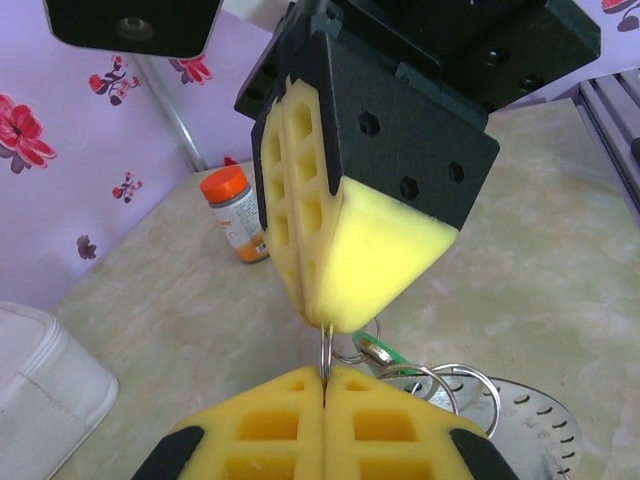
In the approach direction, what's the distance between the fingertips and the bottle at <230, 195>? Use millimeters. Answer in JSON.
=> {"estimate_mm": 327}
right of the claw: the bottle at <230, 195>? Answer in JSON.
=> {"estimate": false}
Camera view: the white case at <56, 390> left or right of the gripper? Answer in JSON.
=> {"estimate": "left"}
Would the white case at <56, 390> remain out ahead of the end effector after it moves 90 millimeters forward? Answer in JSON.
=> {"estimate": true}
